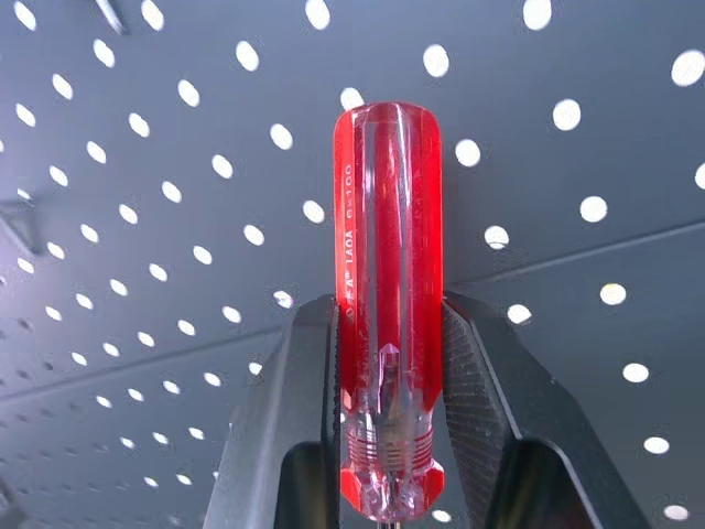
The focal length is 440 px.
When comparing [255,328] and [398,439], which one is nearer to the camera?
[398,439]

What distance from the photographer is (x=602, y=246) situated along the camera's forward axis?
11.2cm

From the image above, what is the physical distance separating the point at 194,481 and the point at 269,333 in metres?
0.091

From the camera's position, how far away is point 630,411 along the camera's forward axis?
0.408ft

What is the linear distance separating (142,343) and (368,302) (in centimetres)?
12.1

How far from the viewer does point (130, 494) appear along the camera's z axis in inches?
8.12

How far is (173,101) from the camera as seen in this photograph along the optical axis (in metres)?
0.130

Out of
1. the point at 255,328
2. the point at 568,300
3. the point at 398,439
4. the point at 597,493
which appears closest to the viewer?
the point at 597,493

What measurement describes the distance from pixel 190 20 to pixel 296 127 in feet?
0.138

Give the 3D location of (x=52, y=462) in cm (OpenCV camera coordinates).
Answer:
(-15.2, 9.9, 21.7)

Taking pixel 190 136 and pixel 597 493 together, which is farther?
pixel 190 136

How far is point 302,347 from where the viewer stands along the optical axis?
0.241ft

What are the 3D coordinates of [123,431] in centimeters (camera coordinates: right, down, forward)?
(-10.1, 7.3, 19.1)

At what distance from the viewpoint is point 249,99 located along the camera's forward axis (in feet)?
0.407

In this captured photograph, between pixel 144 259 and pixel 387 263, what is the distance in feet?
0.351

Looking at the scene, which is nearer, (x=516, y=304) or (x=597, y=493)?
(x=597, y=493)

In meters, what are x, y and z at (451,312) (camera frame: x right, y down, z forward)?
(0.019, 0.009, 0.083)

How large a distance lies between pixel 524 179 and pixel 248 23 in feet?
0.278

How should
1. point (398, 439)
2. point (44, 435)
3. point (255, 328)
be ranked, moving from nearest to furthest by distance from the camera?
point (398, 439) < point (255, 328) < point (44, 435)

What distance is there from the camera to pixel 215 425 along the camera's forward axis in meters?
0.173

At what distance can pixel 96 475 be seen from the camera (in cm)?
21.0

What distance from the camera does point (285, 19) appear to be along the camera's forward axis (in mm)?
114

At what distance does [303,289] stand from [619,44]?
10.5 cm
